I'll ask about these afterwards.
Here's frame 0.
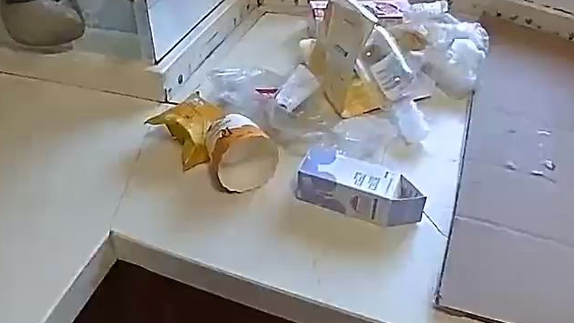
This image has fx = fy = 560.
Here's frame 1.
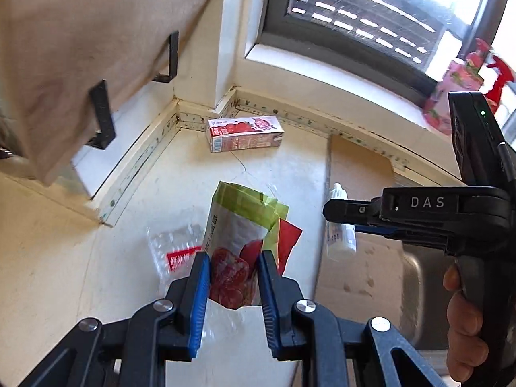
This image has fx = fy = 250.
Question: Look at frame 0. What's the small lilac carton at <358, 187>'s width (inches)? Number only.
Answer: 2.0

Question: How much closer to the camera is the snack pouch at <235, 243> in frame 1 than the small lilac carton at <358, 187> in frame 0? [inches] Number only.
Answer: 13.4

